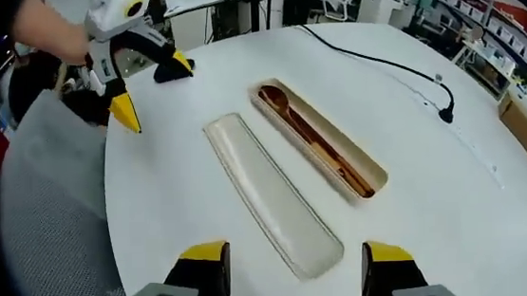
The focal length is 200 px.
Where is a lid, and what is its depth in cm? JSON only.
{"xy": [272, 192], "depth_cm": 21.8}
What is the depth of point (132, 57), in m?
2.063
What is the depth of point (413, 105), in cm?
34.4
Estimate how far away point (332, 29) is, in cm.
58.7
